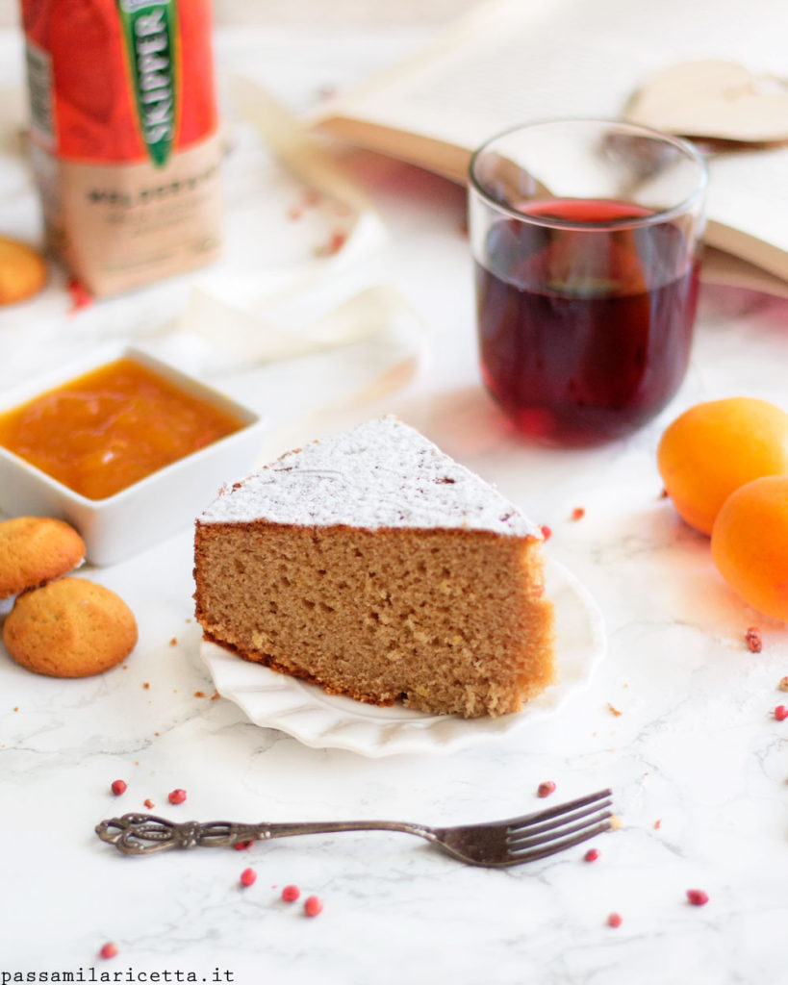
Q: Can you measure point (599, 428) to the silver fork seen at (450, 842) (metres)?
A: I get 0.189 meters.
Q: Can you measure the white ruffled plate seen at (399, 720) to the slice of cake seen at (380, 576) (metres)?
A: I get 0.044 meters.
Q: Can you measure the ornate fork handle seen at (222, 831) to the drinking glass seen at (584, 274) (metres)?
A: I get 0.225 meters.
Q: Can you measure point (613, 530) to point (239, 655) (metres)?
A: I get 0.143 meters.
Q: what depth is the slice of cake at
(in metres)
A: About 0.520 meters.
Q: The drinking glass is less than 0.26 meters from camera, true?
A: no
